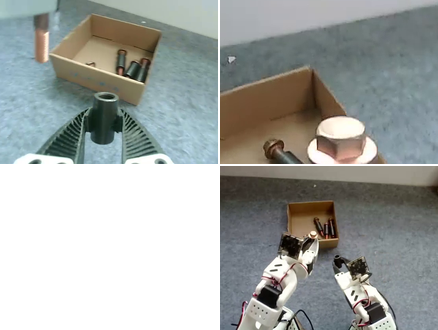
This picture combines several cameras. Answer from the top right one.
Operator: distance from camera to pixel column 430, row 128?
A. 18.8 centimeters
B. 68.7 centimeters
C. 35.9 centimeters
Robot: C.
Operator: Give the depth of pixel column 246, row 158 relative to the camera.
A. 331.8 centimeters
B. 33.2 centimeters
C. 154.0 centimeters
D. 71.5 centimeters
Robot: B.
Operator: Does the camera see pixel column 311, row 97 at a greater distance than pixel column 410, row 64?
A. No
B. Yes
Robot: A.
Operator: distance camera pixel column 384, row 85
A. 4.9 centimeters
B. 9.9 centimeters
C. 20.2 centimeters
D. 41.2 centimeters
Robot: D.
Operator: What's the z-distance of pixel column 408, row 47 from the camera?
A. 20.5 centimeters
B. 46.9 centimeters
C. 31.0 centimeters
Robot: B.
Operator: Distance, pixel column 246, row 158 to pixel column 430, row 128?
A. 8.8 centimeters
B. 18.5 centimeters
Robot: B.
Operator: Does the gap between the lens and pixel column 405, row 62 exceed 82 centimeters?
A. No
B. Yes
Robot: A.
